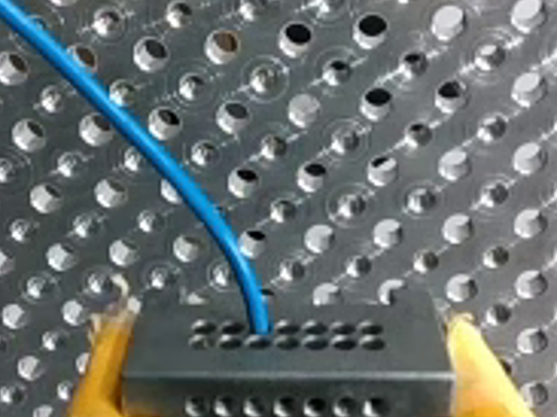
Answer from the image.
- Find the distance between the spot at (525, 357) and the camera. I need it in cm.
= 28.2
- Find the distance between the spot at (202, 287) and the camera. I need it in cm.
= 28.1
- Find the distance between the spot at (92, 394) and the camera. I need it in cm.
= 12.0
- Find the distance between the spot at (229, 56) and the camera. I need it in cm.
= 25.1
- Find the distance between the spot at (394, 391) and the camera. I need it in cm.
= 11.4
